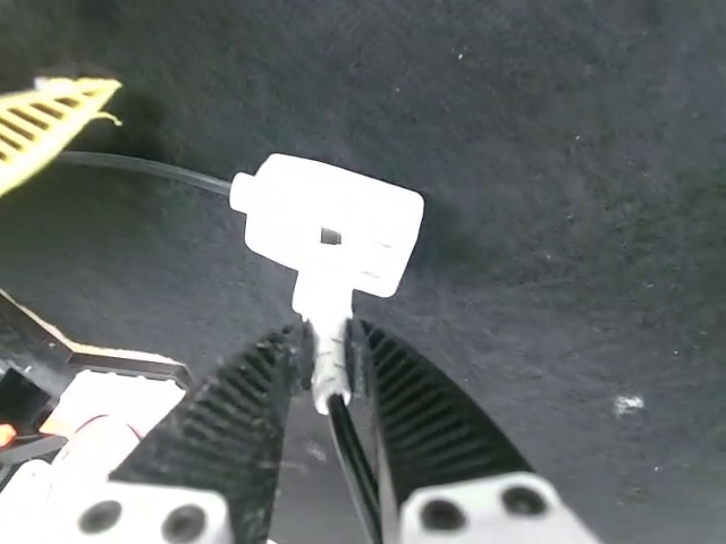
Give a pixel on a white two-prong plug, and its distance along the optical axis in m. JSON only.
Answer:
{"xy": [322, 324], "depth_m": 0.134}

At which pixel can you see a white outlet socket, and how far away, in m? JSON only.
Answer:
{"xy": [329, 226], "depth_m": 0.145}

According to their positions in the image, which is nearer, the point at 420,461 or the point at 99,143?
the point at 420,461

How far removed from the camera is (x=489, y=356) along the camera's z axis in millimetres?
188

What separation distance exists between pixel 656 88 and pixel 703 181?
30 millimetres

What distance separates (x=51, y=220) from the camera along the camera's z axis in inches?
7.49

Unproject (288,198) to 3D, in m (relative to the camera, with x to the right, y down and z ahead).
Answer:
(-0.019, -0.019, 0.147)

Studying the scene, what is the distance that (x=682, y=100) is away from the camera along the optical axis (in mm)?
121

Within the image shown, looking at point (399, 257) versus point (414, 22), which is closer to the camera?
point (414, 22)

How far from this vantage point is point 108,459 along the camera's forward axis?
0.751ft

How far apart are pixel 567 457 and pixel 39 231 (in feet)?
0.752

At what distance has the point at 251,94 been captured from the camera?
0.143 m

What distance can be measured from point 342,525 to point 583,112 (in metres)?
0.259

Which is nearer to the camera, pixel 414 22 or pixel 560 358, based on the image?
pixel 414 22

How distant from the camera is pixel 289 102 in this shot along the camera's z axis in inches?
5.60

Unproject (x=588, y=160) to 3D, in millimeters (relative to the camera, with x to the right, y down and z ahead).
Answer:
(60, -27, 135)

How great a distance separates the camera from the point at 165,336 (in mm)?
220

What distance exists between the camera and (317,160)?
0.152 meters

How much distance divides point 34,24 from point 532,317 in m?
0.173
